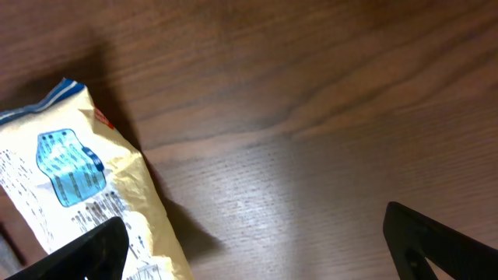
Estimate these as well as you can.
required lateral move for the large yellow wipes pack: Left.
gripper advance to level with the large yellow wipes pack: 8.3 centimetres.
